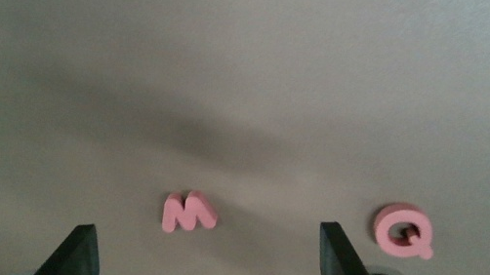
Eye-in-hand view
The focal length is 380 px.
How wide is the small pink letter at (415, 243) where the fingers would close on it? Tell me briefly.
Probably around 1.3 inches.
